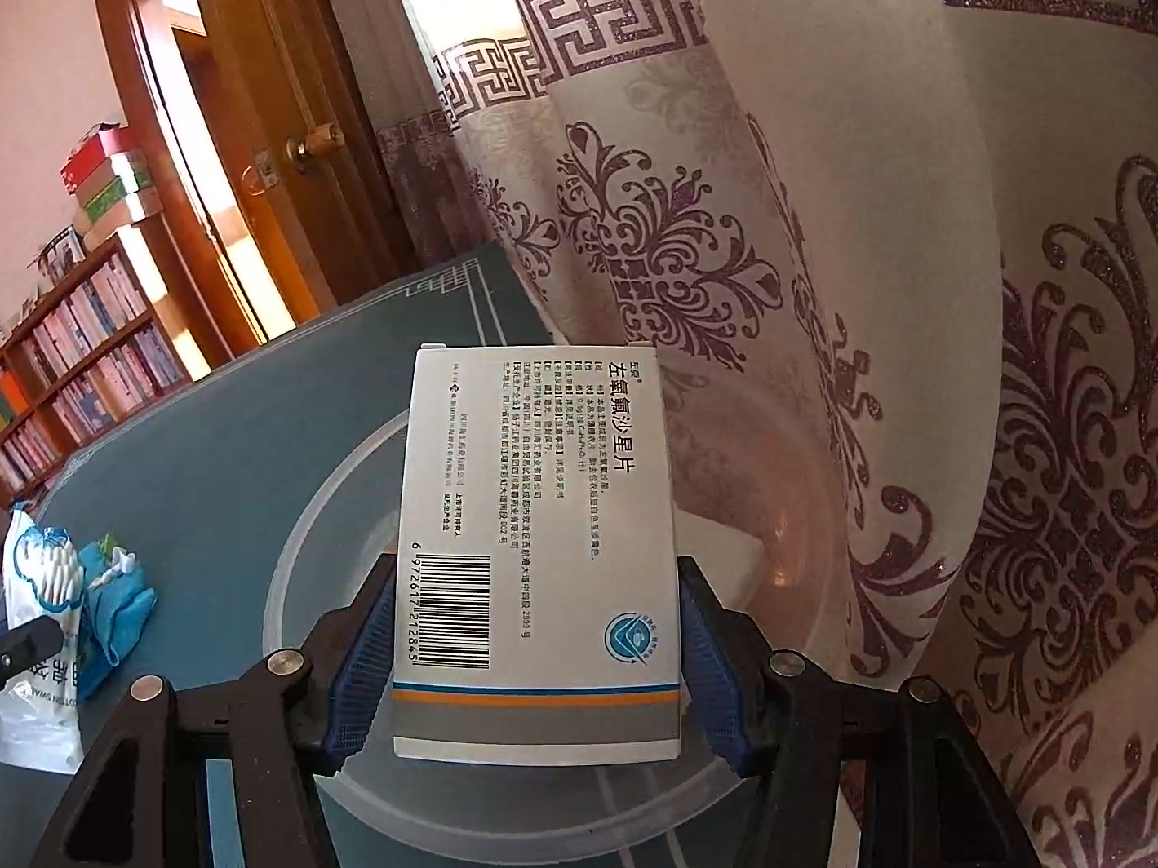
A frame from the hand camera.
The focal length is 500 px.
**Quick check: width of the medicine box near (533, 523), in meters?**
About 0.062 m

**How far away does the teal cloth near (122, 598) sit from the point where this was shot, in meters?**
About 0.218 m

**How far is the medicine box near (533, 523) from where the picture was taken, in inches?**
About 4.3 in

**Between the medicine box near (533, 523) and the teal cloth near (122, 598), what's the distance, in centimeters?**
About 28.7 cm

